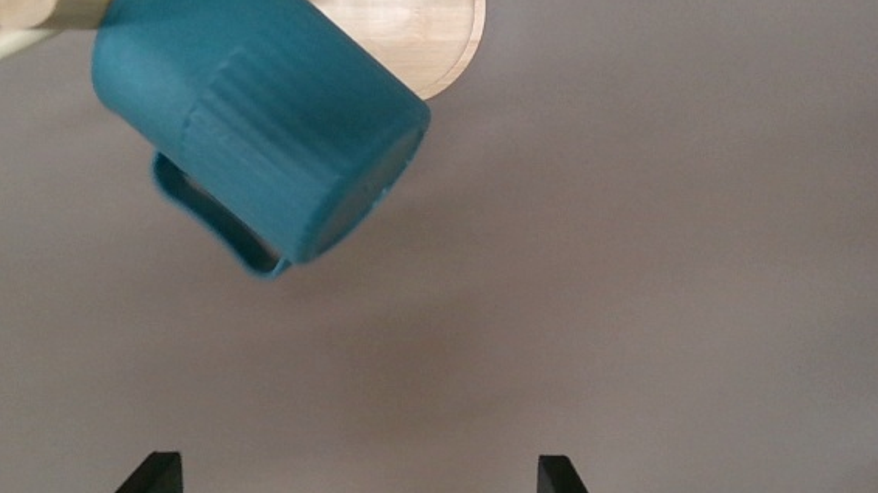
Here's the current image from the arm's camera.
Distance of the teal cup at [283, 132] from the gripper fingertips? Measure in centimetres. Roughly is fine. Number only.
10
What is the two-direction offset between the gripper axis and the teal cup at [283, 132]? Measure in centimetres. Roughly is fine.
3 left / 9 up
